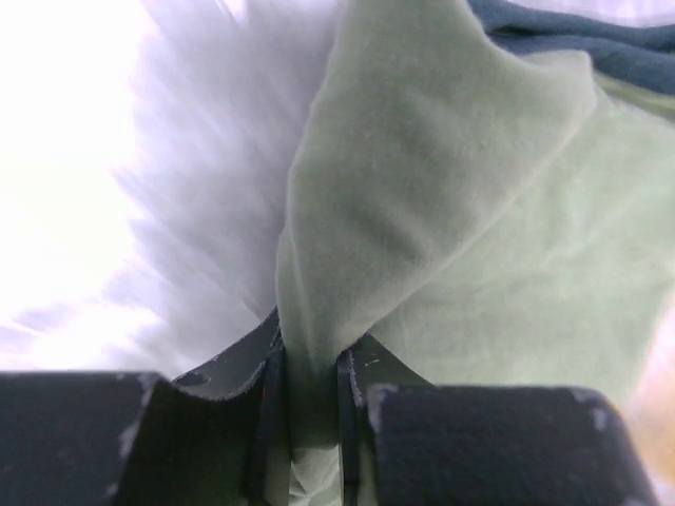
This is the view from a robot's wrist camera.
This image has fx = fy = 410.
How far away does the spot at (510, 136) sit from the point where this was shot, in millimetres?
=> About 151 mm.
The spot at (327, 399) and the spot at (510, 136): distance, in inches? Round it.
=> About 4 in.
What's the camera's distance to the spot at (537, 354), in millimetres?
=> About 225 mm.
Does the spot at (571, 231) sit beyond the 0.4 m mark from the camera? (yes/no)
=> No.
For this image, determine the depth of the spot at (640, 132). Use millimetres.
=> About 193 mm.
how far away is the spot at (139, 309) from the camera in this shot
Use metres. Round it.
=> About 0.15 m.
